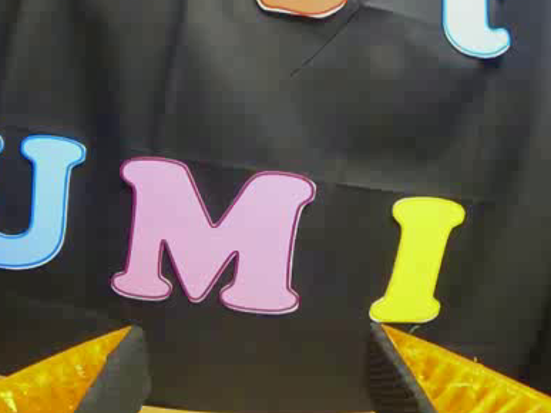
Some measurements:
Prompt: What's the camera's distance to the spot at pixel [137, 12]? Report lengths in cm. Digits only.
Response: 87.0

Prompt: Could you work out the distance between the spot at pixel [380, 124] and the spot at pixel [298, 195]? Report lengths in cm. Digits only.
Response: 25.2

Prompt: Could you estimate how far the spot at pixel [204, 171] is from the camera? Report lengths in cm. Digits only.
Response: 92.8

Prompt: Calculate the distance from the spot at pixel [204, 171] to the spot at pixel [74, 60]. Report lengths in cm. Digits only.
Response: 39.4

Prompt: How far does the camera sit from the spot at pixel [380, 124]? Report lengths in cm. Digits only.
Response: 96.0

Prompt: How far away does the spot at pixel [298, 195] sit from the point where this was shot? Report lengths in cm. Digits only.
Response: 96.1

